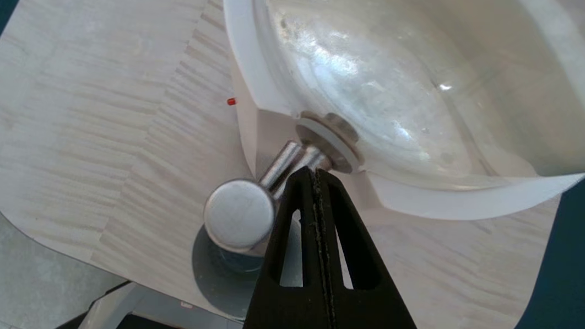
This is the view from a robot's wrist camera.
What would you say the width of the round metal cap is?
21 millimetres.
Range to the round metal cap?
108 millimetres.
